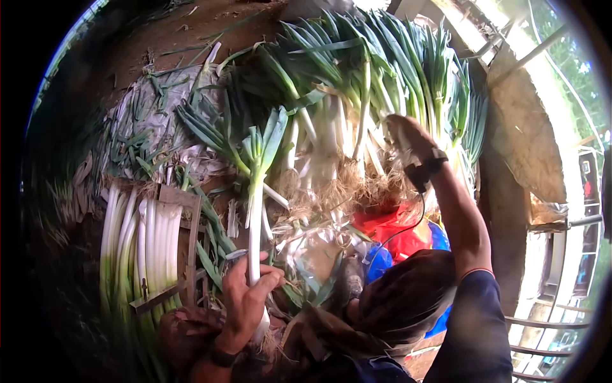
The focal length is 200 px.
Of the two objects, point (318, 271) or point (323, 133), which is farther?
point (318, 271)

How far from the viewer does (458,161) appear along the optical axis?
0.596 metres

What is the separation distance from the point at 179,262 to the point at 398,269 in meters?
0.806

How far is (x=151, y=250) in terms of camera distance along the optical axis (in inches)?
13.46

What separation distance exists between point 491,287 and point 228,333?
38.8cm

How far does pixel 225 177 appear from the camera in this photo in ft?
2.291

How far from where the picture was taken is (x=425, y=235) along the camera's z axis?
2.150 ft

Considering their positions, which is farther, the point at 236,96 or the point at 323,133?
the point at 236,96

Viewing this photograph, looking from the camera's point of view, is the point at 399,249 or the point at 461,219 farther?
the point at 399,249

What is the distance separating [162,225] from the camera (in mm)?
394

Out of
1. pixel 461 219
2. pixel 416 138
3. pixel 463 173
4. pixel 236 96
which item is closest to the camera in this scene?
pixel 461 219

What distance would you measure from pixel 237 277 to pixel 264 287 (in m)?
0.042

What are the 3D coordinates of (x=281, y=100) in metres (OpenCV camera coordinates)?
(-0.141, -0.349, 0.654)

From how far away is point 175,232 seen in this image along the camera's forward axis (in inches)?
17.87

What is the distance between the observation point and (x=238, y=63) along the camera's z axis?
78.9cm

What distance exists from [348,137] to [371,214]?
1.010 feet

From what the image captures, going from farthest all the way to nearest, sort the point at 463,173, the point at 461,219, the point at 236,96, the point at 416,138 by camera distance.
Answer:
the point at 236,96
the point at 463,173
the point at 416,138
the point at 461,219

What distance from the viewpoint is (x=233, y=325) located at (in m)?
0.214

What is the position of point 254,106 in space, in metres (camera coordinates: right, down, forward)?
(-0.262, -0.355, 0.699)

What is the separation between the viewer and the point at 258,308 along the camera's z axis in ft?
0.754

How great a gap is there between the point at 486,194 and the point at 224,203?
1.358m

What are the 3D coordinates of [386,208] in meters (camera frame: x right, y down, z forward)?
(0.242, 0.050, 0.677)

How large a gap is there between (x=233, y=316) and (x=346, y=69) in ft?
2.384
